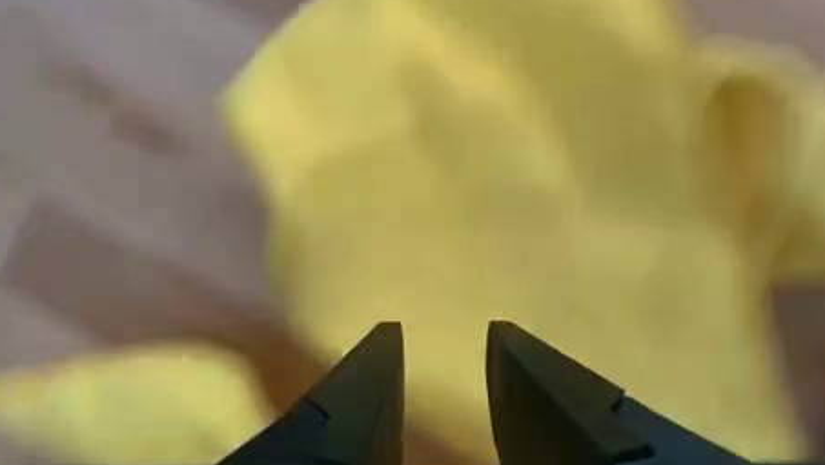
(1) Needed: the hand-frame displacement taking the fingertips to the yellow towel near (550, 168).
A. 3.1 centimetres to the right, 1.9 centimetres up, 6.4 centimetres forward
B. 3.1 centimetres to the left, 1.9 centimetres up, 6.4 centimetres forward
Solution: A
